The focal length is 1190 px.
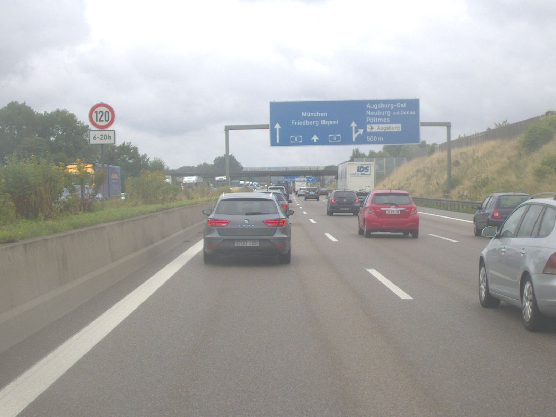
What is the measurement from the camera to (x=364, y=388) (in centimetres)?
904

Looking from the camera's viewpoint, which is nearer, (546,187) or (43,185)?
(43,185)

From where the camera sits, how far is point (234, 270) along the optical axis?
70.8ft

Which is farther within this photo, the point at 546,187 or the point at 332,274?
the point at 546,187

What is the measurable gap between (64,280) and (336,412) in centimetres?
639

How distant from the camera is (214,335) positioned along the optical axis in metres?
12.2

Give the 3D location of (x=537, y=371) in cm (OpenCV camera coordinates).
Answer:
(218, 135, 998)

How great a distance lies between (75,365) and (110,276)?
694 centimetres

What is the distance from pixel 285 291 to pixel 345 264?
6.09 m

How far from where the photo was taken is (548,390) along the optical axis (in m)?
9.00

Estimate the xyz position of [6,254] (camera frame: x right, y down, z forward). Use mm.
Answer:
(-2559, 434, 11211)

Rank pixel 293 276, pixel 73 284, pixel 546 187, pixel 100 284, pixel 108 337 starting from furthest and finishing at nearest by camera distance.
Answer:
pixel 546 187 > pixel 293 276 > pixel 100 284 > pixel 73 284 > pixel 108 337

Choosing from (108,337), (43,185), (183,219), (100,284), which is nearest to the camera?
(108,337)

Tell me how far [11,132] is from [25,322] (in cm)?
2263

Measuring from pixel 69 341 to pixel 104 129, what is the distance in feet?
73.5

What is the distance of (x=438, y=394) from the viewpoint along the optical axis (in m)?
8.88

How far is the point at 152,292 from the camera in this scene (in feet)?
56.2

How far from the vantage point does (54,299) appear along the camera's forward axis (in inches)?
514

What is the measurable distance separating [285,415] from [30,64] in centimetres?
2652

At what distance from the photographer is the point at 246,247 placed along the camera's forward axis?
21622mm

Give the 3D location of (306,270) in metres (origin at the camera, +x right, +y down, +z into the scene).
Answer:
(0.53, 1.12, 21.72)

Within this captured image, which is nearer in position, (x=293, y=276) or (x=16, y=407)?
(x=16, y=407)

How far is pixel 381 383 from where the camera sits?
30.5 feet
